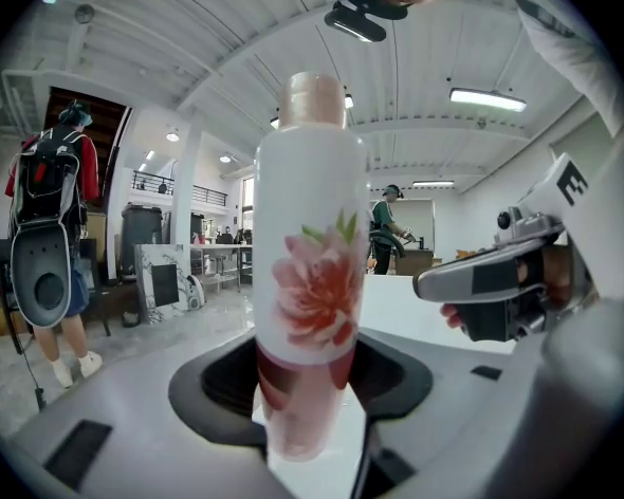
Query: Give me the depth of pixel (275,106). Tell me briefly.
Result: Somewhere near 1.98 m.
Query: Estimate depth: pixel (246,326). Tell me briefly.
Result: Roughly 1.52 m.
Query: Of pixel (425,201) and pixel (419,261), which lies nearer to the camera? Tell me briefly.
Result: Pixel (419,261) is closest.
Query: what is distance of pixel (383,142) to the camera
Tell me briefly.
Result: I'd estimate 2.89 m.
